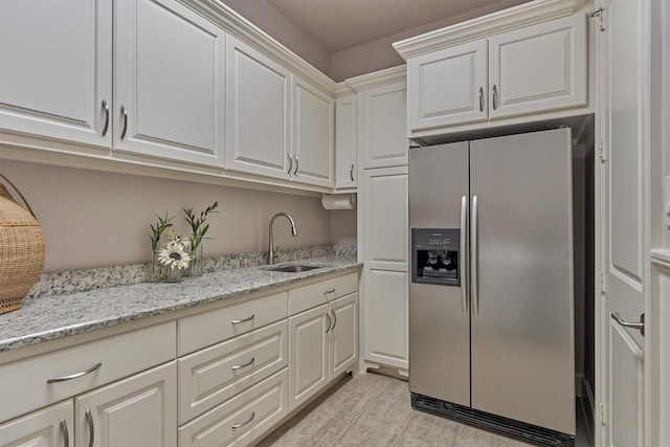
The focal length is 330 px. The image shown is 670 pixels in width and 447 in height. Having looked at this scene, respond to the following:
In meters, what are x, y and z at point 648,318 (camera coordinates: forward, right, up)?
(0.89, 0.83, -0.25)

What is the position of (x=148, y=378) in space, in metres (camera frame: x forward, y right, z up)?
(1.20, -0.67, -0.55)

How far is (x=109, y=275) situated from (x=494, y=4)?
320 centimetres

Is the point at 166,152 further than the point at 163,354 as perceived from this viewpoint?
Yes

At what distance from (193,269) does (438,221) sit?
4.81 feet

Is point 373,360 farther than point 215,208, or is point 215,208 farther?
point 373,360

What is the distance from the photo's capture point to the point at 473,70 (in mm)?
2025

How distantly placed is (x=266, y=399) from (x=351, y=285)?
102 cm

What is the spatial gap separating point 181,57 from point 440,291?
1.89 m

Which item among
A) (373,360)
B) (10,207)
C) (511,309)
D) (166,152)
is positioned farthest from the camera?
(373,360)

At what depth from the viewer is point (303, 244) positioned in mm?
2930

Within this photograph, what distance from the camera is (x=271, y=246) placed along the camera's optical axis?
2480 millimetres

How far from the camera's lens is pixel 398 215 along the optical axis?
2480 millimetres

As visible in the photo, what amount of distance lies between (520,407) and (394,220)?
1359 mm

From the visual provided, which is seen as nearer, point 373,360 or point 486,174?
point 486,174

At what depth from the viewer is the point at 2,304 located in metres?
1.07

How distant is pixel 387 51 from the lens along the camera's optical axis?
3062 mm

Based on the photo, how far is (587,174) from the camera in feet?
7.44

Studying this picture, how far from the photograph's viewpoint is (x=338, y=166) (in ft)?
9.06

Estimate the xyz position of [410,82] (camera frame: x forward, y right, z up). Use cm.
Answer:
(221, 50, 94)

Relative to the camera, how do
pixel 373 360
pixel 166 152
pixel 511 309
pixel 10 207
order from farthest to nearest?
pixel 373 360, pixel 511 309, pixel 166 152, pixel 10 207

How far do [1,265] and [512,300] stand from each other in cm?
220

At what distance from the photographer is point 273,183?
219 centimetres
